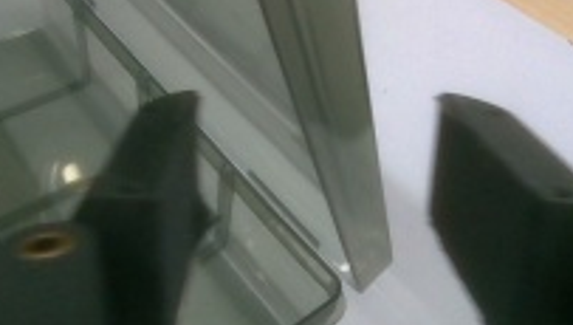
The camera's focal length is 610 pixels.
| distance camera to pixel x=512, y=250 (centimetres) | 8.2 |
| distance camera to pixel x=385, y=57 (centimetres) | 28.8 |
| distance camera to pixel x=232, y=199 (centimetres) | 18.8 |
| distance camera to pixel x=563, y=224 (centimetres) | 7.5 |
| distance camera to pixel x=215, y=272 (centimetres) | 20.3 |
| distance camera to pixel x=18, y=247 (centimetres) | 6.8 |
